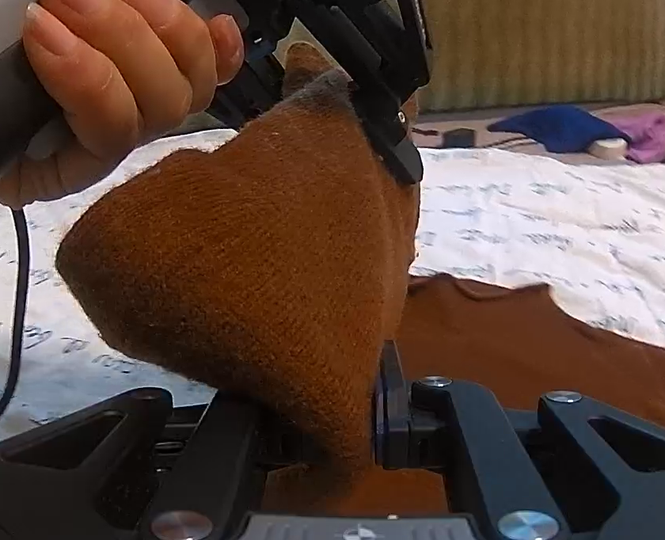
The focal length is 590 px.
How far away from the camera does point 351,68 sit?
20.7 cm

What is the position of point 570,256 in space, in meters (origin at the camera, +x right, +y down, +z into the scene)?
(0.195, -0.008, 0.457)

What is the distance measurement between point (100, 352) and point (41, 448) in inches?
11.40

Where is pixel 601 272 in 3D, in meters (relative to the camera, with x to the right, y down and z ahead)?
(0.211, 0.005, 0.432)

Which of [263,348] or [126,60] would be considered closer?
[263,348]

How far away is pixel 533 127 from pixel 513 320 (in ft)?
2.73

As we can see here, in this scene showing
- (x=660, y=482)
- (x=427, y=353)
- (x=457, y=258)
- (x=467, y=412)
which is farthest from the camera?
(x=457, y=258)

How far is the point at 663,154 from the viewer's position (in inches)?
37.50

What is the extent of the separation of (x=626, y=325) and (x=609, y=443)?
1.036 feet

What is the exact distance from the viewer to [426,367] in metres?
0.32

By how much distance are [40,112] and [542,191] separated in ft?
1.78

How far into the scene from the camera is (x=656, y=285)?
407 mm

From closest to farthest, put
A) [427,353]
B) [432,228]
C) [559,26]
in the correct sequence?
[427,353], [432,228], [559,26]

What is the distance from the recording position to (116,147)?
0.452ft

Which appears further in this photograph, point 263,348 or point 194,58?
point 194,58

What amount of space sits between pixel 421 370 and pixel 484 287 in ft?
0.37

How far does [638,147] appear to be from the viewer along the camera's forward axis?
1000 mm

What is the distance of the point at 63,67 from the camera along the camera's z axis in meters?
0.12

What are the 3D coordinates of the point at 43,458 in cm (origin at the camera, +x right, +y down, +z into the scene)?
(-4.0, 2.7, 7.3)

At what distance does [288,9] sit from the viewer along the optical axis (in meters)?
0.19

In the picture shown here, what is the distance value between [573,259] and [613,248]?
0.04 meters

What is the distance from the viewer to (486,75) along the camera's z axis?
4.512 ft
